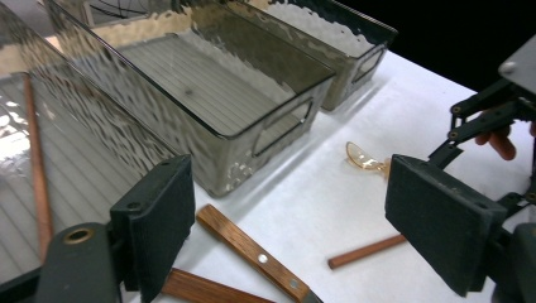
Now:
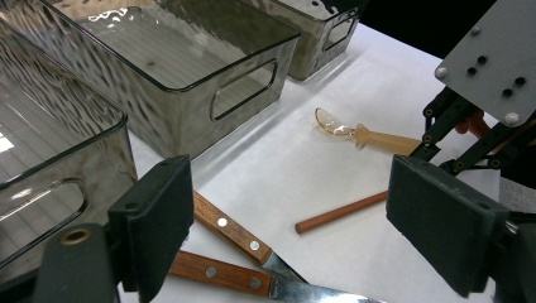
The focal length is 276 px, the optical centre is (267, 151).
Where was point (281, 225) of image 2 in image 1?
[315, 260]
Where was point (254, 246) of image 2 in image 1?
[293, 284]
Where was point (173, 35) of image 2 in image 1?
[208, 62]
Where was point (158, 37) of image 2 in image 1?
[194, 64]
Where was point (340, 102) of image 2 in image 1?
[368, 133]
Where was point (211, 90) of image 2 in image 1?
[257, 132]
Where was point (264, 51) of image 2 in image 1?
[304, 92]
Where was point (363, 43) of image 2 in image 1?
[389, 71]
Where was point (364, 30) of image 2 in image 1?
[390, 57]
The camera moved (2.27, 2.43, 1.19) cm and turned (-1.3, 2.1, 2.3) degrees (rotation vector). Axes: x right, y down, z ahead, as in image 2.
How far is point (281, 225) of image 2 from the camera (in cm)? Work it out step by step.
In image 1: (315, 260)
Lens distortion: small
With the camera's turn undone = (315, 260) rotated by (1.3, -2.1, -2.3) degrees = (308, 250)
Parallax in x = 308 - 281 = 27 px
Pixels from centre = 308 - 267 = 41 px
Depth = (focal length * move right - pixels from centre * move ahead) / parallax = (276 * 2.27 - 41 * 1.19) / 27 = (626.52 - 48.79) / 27 = 577.73 / 27 = 21.4 cm
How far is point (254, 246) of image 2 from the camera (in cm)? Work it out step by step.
In image 1: (293, 284)
Lens distortion: small
With the camera's turn undone = (293, 284) rotated by (1.3, -2.1, -2.3) degrees = (288, 275)
Parallax in x = 288 - 254 = 34 px
Pixels from centre = 288 - 267 = 21 px
Depth = (focal length * move right - pixels from centre * move ahead) / parallax = (276 * 2.27 - 21 * 1.19) / 34 = (626.52 - 24.99) / 34 = 601.53 / 34 = 17.7 cm
